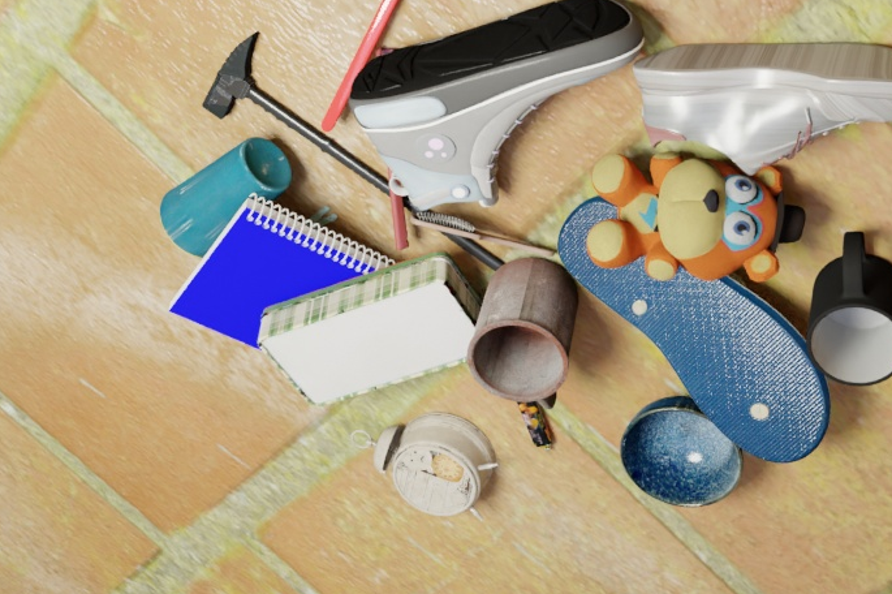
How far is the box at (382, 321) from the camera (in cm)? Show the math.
Edges: (273, 360), (478, 296)
Actual span across the view ~ 20.5 cm
Apparent span = sqrt((478 - 273)**2 + (360 - 296)**2) = 215 px
Focal length ~ 1190 px
Distance from the camera = focal length * actual span / apparent span = 1190 * 20.5 / 215 = 113.5 cm
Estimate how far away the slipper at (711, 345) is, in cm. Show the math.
Edges: (581, 202), (821, 442)
Actual span across the view ~ 30.1 cm
Apparent span = sqrt((821 - 581)**2 + (442 - 202)**2) = 339 px
Distance from the camera = focal length * actual span / apparent span = 1190 * 30.1 / 339 = 105.7 cm
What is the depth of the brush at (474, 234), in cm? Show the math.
Edges: (411, 215), (555, 251)
Actual span across the view ~ 13.5 cm
Apparent span = sqrt((555 - 411)**2 + (251 - 215)**2) = 148 px
Distance from the camera = focal length * actual span / apparent span = 1190 * 13.5 / 148 = 108.5 cm
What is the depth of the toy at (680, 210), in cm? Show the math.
Edges: (596, 193), (801, 210)
Actual span across the view ~ 17.0 cm
Apparent span = sqrt((801 - 596)**2 + (210 - 193)**2) = 206 px
Distance from the camera = focal length * actual span / apparent span = 1190 * 17.0 / 206 = 98.2 cm
